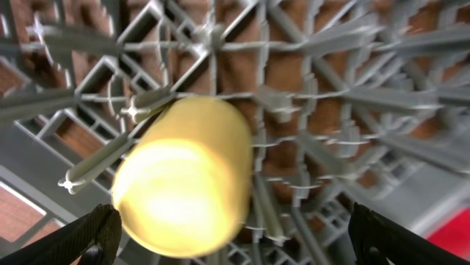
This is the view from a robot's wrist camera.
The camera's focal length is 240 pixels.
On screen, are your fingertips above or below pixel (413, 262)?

In the picture, the fingertips are above pixel (413, 262).

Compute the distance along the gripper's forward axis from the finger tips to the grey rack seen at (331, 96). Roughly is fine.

That'd be 12 cm.

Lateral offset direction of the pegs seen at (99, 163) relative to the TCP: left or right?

Left, that's it.

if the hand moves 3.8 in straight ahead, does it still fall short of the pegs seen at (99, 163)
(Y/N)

N

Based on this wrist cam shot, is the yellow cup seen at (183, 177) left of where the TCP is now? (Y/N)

Y

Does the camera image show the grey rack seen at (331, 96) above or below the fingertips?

The grey rack seen at (331, 96) appears above the fingertips in the camera image.

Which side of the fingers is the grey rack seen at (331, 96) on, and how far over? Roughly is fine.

Probably 8 cm right.

